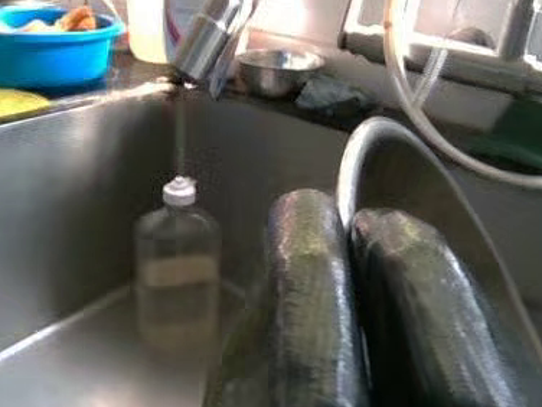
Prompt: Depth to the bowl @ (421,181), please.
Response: It's roughly 16.9 centimetres from the lens.

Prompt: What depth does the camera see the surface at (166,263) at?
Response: The surface at (166,263) sits about 53.5 centimetres away.

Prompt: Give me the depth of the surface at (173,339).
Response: Maybe 57.1 centimetres.

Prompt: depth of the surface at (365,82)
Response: The depth is 51.7 centimetres.

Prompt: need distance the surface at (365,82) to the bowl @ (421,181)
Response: About 36.5 centimetres, straight-line.

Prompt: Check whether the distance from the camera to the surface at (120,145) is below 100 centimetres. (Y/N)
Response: Y

